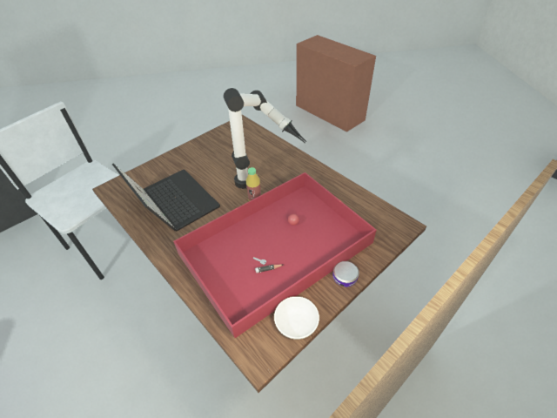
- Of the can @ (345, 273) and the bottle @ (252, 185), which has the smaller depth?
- the can
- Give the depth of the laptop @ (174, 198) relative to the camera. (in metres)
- about 1.48 meters
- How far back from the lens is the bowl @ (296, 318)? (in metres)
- about 1.11 meters
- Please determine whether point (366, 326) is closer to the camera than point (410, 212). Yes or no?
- yes
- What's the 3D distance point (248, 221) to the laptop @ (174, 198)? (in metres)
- about 0.34 meters
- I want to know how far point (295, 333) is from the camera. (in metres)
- about 1.07 meters
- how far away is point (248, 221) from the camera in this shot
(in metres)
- about 1.40 meters
